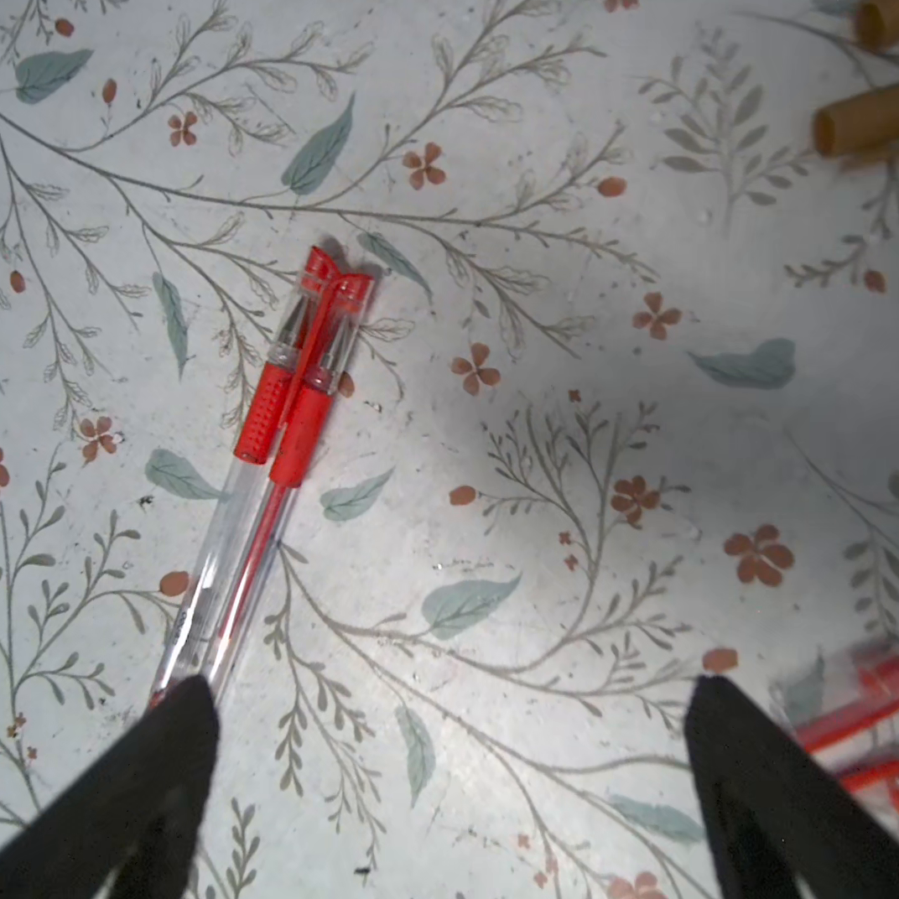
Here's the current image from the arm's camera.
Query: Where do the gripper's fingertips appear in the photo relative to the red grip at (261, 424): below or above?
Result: below
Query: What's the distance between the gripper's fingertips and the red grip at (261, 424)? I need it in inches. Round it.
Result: 4 in
